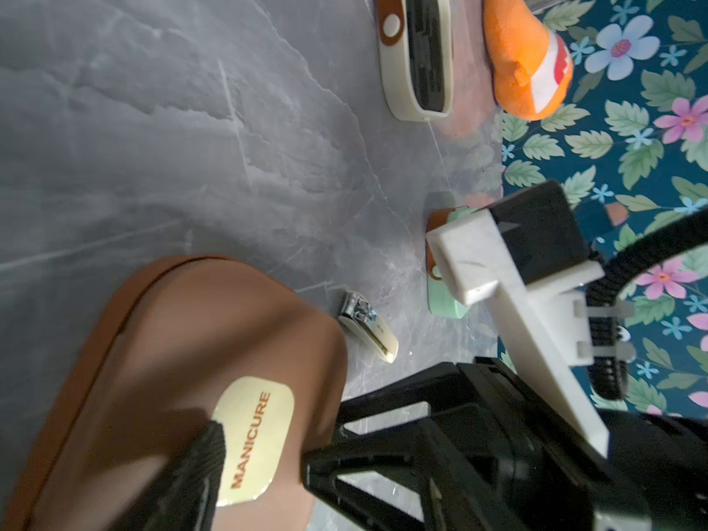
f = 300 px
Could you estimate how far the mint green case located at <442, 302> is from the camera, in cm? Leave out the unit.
31.0
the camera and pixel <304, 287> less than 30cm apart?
Yes.
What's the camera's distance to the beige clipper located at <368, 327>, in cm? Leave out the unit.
20.1
